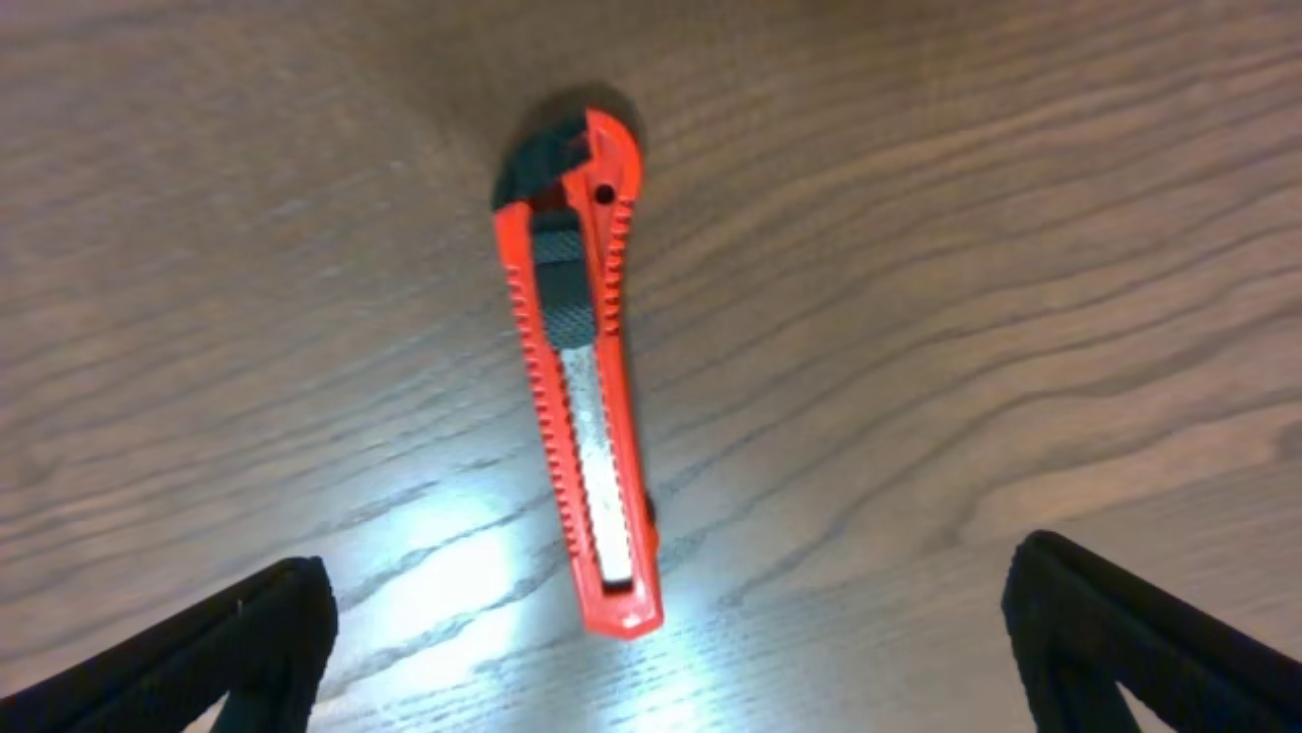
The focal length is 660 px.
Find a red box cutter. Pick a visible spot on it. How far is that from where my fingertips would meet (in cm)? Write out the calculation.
Where the fingertips would meet: pixel (643, 606), depth ≈ 9.5 cm
Red box cutter: pixel (572, 176), depth ≈ 16.0 cm
Ahead = object depth - fingertip depth = 16.0 - 9.5 = 6.5 cm
Right of the fingertips ≈ -1.7 cm
Down from the fingertips ≈ -8.0 cm
Straight-line distance = sqrt(ahead^2 + right^2 + down^2) = sqrt(6.5^2 + (-1.7)^2 + (-8.0)^2) = 10.4 cm
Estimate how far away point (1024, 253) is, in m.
0.18
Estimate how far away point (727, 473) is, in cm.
19.4
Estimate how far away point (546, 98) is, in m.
0.16
